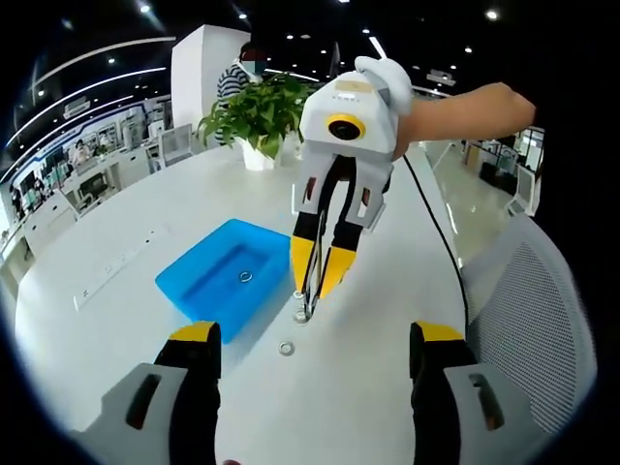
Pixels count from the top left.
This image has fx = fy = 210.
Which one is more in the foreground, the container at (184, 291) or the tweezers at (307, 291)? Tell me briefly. The tweezers is closer.
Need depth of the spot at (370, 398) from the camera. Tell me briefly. That's 15.0 centimeters.
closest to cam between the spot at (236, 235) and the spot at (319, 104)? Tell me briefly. The closer one is the spot at (319, 104).
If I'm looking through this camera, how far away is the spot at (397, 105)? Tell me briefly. Its depth is about 12.0 centimeters.
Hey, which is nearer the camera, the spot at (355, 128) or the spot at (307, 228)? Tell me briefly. Closer: the spot at (355, 128)
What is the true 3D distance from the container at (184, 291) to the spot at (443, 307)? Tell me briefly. It comes to 37.5 centimeters.
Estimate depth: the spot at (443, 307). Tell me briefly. Somewhere near 24.0 centimeters.
